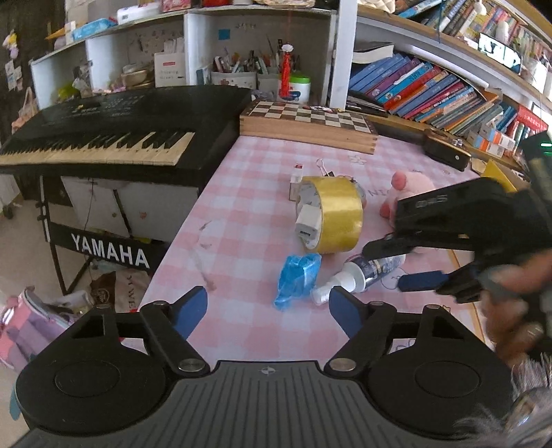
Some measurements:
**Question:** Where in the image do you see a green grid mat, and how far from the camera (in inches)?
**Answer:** This photo doesn't show any green grid mat.

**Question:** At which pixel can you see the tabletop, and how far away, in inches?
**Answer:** (241, 220), 12.9 inches

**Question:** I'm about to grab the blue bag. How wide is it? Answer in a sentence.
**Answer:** Width-wise, the blue bag comes in at 1.4 inches.

